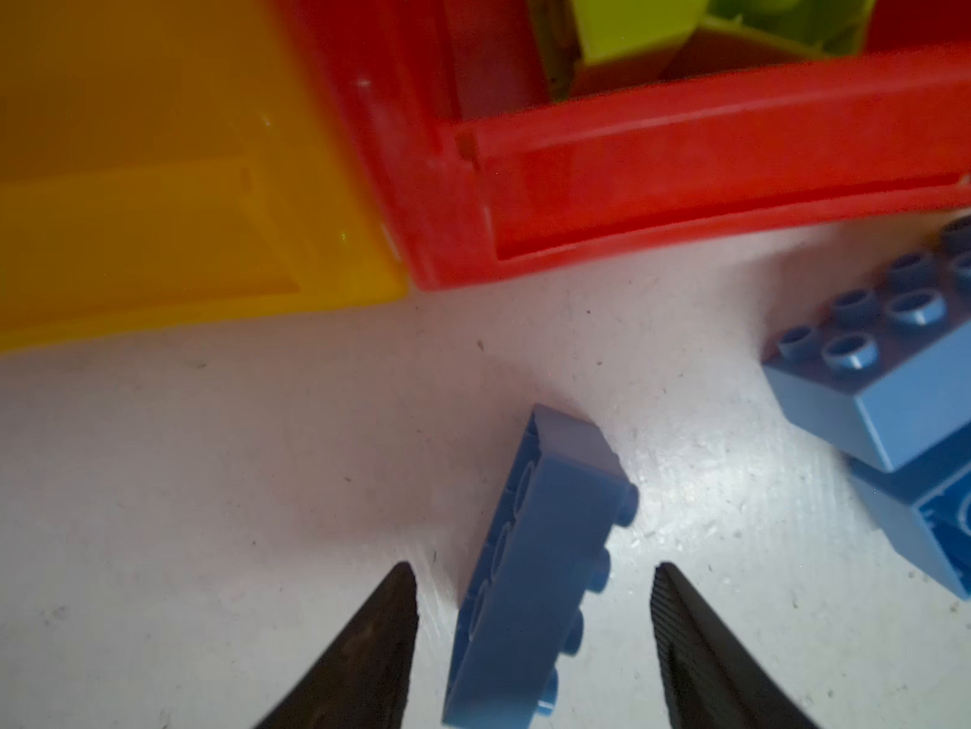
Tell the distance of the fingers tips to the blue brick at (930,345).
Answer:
9.7 centimetres
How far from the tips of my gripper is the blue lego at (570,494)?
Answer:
2.9 centimetres
